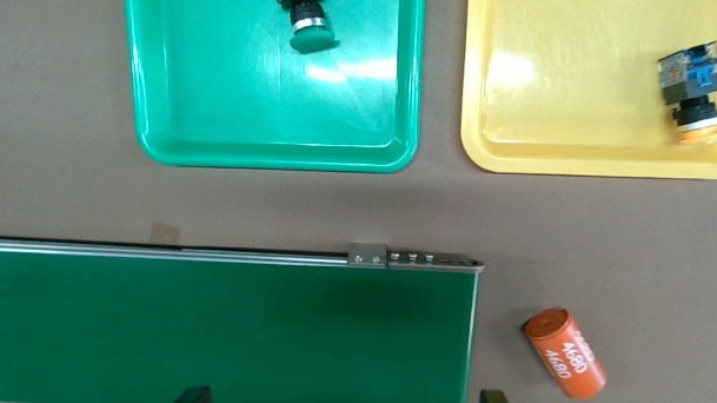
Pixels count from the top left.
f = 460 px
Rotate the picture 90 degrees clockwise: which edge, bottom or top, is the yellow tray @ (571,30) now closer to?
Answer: bottom
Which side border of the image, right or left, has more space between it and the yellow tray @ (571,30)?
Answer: left
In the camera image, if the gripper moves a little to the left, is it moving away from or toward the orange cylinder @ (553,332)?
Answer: away from
